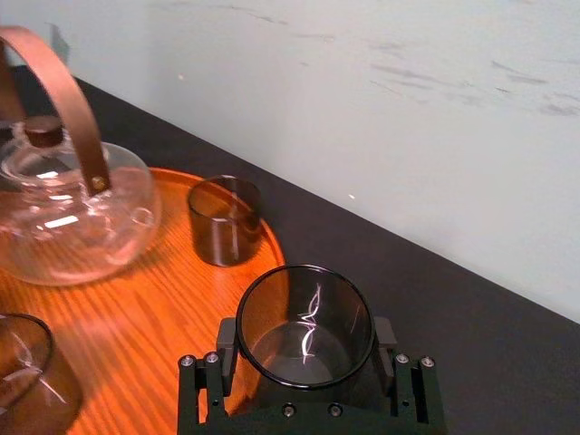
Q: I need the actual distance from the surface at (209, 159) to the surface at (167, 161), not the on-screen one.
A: 0.057 meters
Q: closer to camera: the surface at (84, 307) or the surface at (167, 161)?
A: the surface at (84, 307)
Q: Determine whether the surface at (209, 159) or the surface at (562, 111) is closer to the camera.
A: the surface at (562, 111)
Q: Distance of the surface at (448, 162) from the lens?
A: 0.344 meters
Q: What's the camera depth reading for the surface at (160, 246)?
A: 0.351 meters
